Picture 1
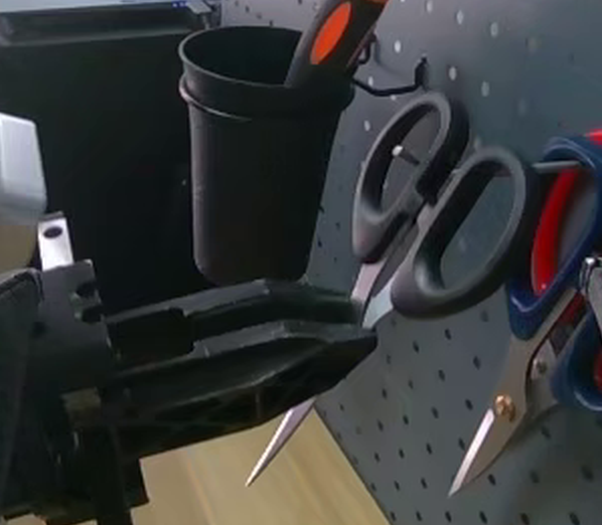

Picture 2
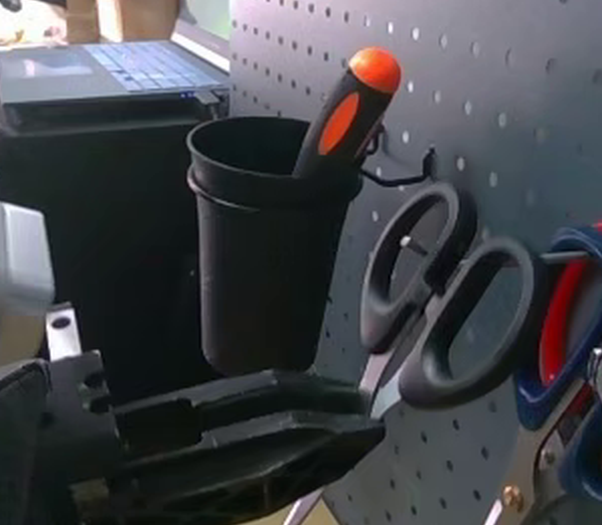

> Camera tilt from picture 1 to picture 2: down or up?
up
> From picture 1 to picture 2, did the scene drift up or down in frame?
down
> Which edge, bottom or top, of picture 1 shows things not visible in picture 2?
bottom
